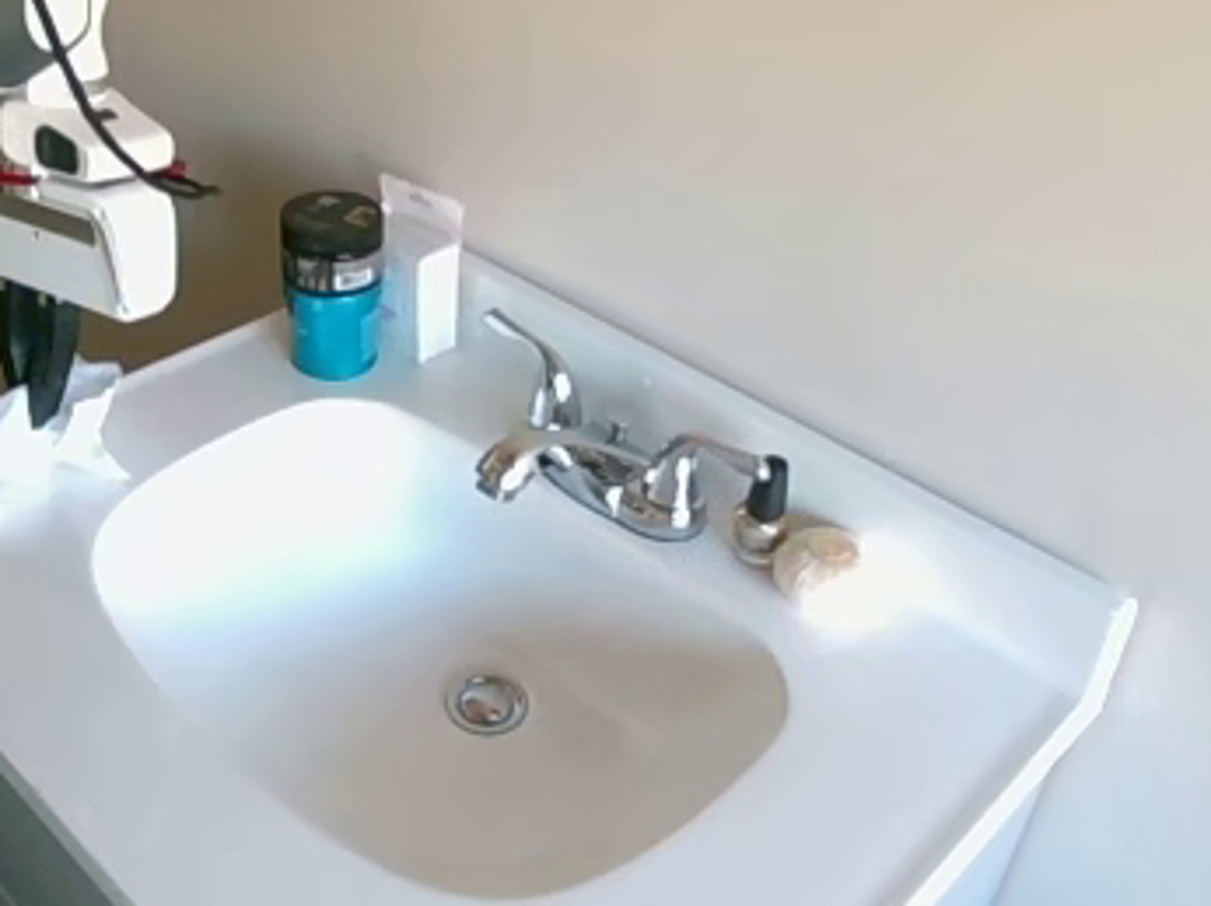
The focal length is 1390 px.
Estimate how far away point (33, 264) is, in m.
0.807
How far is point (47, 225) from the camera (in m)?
0.791
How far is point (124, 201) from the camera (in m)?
0.756
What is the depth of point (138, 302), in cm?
77.4
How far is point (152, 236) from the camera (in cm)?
77.1
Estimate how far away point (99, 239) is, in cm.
76.8
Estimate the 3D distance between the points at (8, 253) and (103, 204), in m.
0.101
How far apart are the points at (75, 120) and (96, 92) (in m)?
0.032
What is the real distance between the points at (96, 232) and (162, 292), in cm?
4.9
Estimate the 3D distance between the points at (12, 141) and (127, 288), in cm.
10.1
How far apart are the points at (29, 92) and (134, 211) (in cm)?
8.5
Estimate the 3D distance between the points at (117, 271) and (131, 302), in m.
0.020
